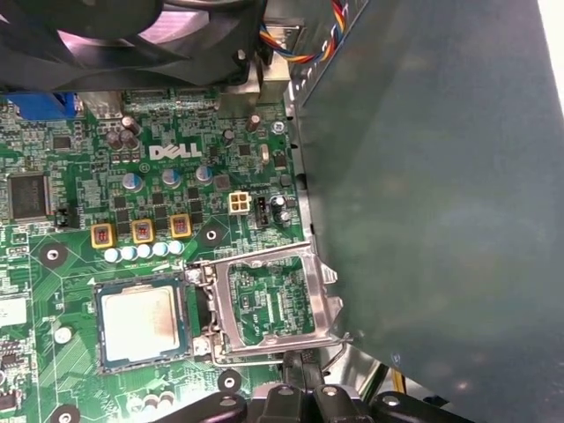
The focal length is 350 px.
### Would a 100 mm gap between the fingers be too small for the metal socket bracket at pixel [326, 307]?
no

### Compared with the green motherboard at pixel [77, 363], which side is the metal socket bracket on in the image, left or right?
right

